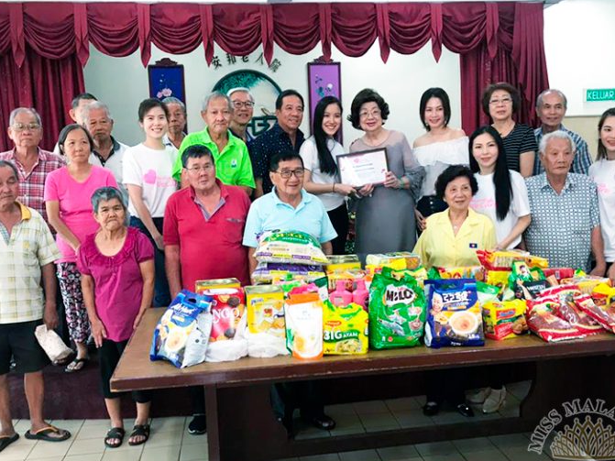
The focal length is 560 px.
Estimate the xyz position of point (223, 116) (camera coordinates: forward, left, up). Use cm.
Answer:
(330, 50, 67)

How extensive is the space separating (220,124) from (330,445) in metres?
1.89

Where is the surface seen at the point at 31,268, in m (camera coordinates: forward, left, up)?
(2.93, 1.44, -0.20)

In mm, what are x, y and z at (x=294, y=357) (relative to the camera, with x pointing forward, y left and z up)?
(1996, 46, -454)

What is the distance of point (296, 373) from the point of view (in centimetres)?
193

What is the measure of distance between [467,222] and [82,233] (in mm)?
2093

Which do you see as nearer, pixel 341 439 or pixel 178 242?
pixel 341 439

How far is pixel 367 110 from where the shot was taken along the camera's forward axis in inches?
133

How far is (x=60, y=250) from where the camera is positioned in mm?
3171

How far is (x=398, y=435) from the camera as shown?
243 cm

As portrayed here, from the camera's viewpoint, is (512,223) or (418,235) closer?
(512,223)

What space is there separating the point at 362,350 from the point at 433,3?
16.3ft

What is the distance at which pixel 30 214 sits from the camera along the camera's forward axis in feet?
9.68

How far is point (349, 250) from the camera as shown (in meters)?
3.76

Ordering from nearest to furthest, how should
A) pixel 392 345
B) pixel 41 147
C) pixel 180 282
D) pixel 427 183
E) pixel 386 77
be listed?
1. pixel 392 345
2. pixel 180 282
3. pixel 427 183
4. pixel 41 147
5. pixel 386 77

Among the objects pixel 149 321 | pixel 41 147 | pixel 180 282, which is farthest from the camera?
pixel 41 147

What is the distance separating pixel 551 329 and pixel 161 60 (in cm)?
628

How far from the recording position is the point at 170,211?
9.37 feet

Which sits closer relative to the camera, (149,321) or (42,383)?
(149,321)

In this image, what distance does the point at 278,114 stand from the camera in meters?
3.66

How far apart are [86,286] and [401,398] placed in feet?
6.45

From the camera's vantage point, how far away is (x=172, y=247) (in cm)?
291

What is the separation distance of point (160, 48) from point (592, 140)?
5.96m
